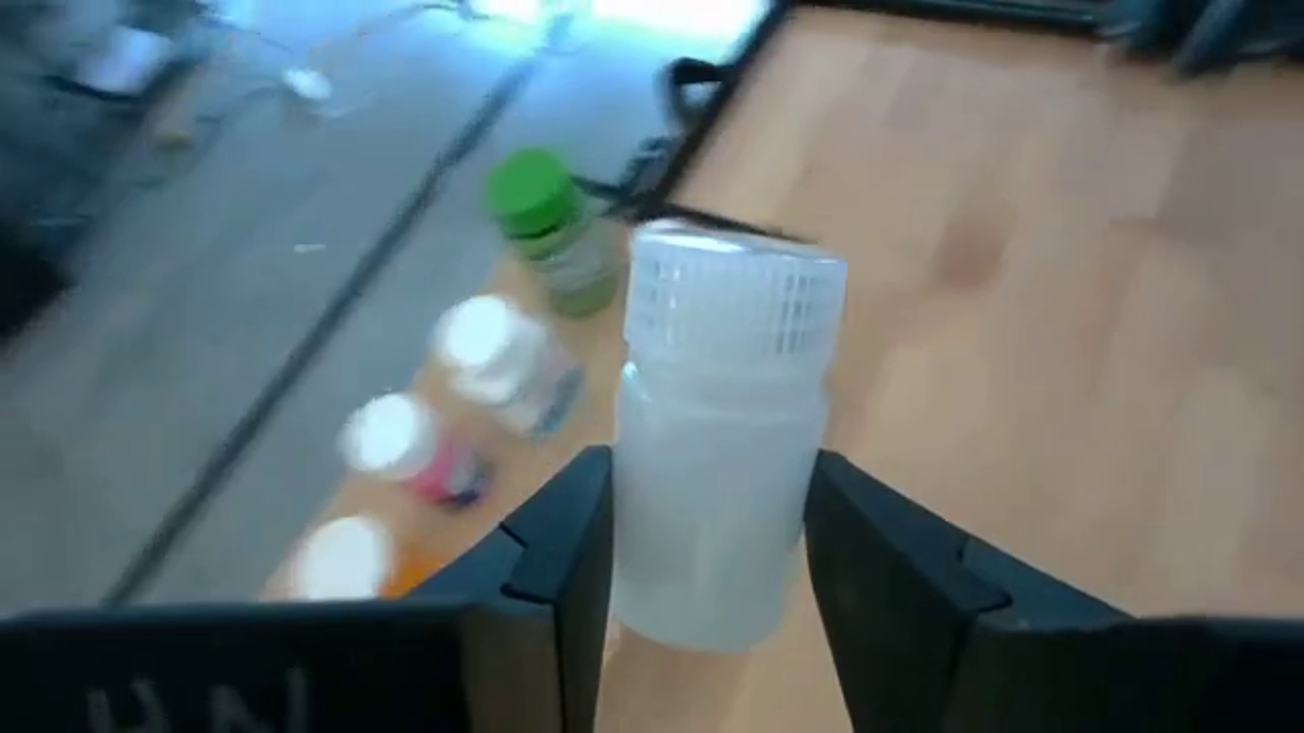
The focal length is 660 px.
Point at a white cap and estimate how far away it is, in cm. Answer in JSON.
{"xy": [347, 552], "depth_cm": 28.9}
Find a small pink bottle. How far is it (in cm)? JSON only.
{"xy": [400, 448], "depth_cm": 29.8}
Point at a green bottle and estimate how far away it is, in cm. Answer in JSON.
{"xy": [536, 200], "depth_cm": 32.9}
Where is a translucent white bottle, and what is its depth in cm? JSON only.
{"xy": [736, 294], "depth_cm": 9.2}
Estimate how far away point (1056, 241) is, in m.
0.53
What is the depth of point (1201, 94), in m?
0.56
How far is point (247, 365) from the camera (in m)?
1.64
